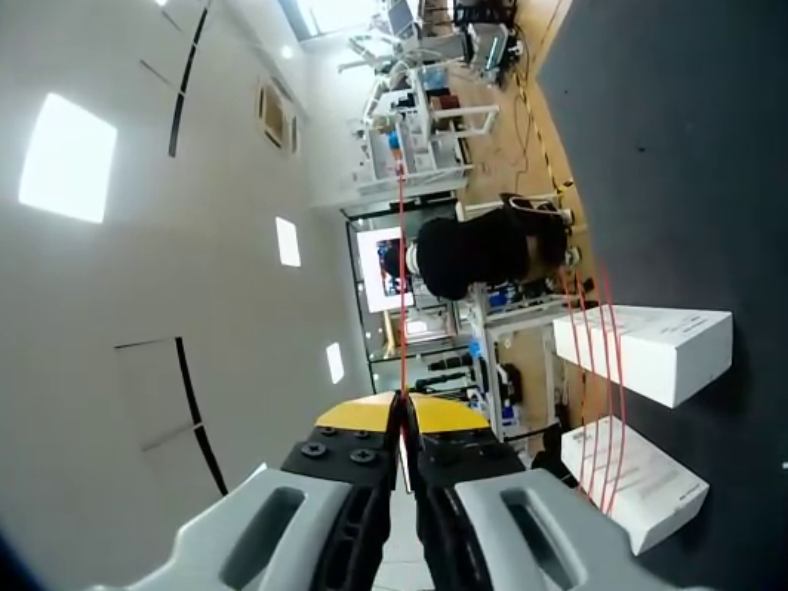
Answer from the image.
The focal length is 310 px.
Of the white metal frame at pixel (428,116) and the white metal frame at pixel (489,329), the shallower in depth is the white metal frame at pixel (489,329).
